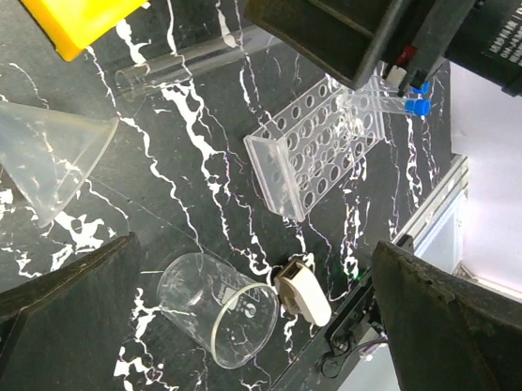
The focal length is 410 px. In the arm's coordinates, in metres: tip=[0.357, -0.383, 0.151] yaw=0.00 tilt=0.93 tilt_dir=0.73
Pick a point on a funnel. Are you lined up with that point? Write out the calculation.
Funnel: at (46, 143)
Going straight down, the gripper lands at: (96, 176)
Offset right in the image ≈ -0.024 m
Offset up in the image ≈ 0.023 m
Image right, in the arm's axes = (cos(yaw), sin(yaw)) = (cos(0.00), sin(0.00)) = (1.000, 0.000)
Image up, in the arm's axes = (-sin(yaw), cos(yaw)) = (0.000, 1.000)
Move = offset right · image right + offset up · image up = -0.024 · (1.000, 0.000) + 0.023 · (0.000, 1.000) = (-0.024, 0.023) m
Target = tip + move = (0.357, -0.383) + (-0.024, 0.023) = (0.333, -0.360) m
Length of the move = √((-0.024)² + 0.023²) = 0.033 m
Lined up (within 0.02 m)? 0.033 ≥ 0.02, so no
